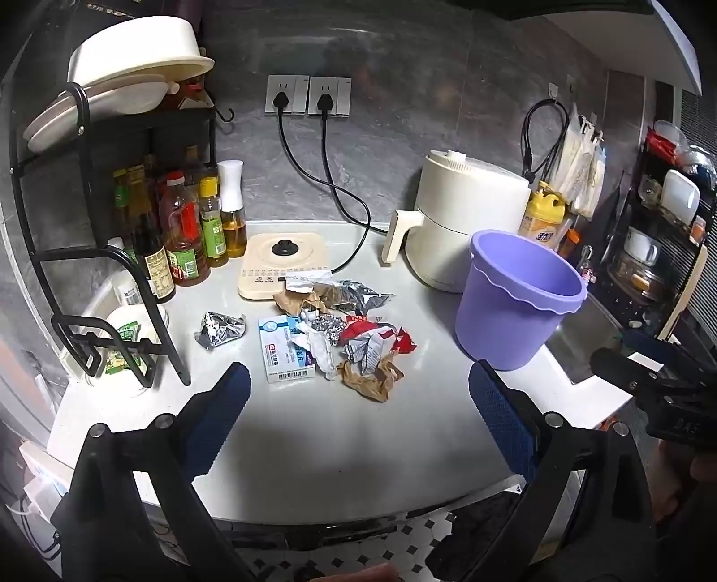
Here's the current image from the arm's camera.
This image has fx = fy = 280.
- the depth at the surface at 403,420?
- The camera is 0.306 m from the surface at 403,420.
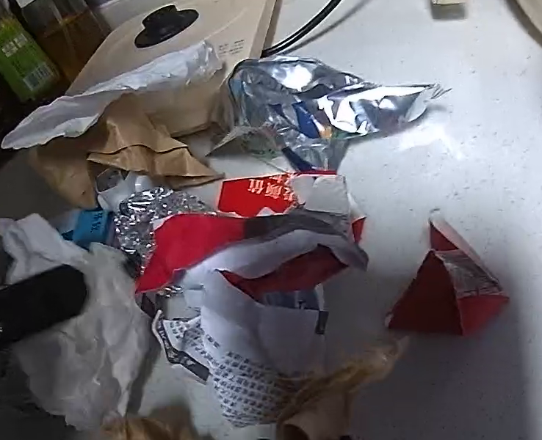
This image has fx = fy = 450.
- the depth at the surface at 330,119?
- The camera is 0.204 m from the surface at 330,119.
